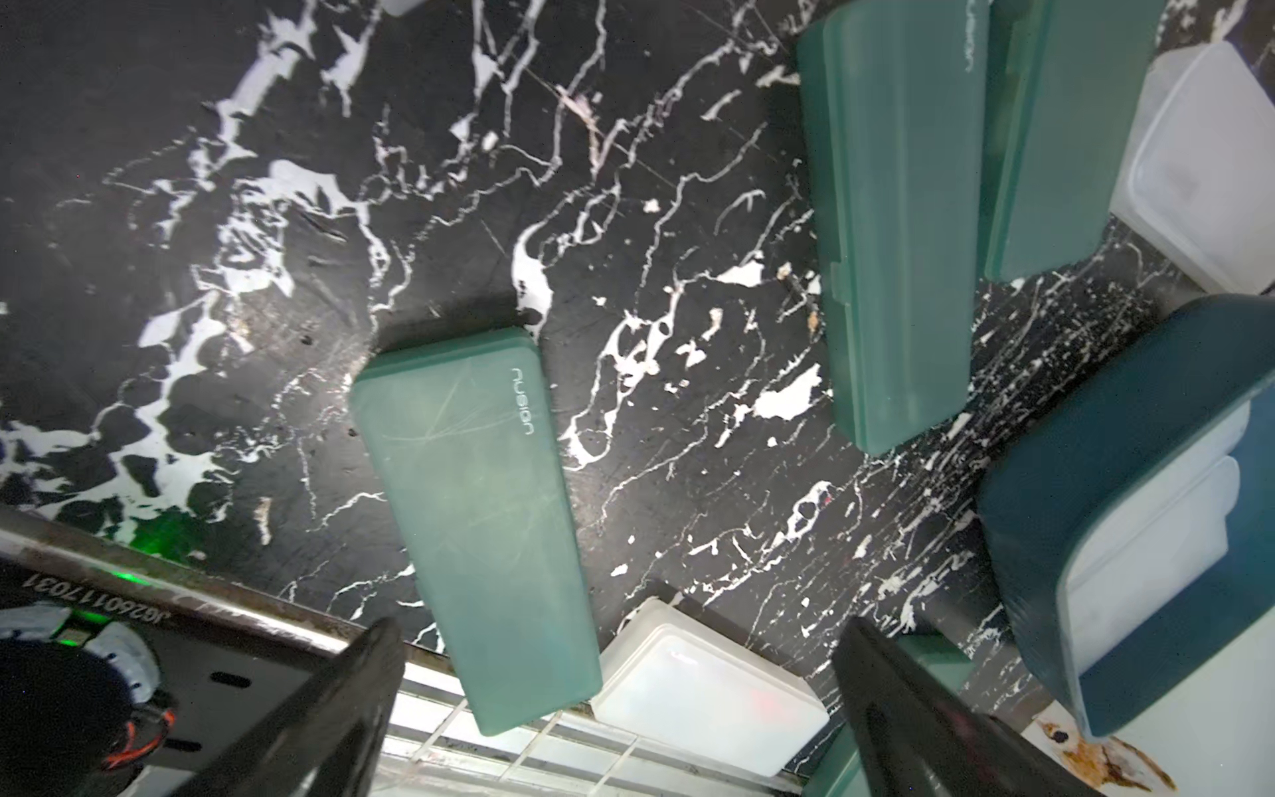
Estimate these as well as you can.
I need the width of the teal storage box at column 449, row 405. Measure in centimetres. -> 6.6 cm.
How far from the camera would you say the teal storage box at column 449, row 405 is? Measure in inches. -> 6.3 in.
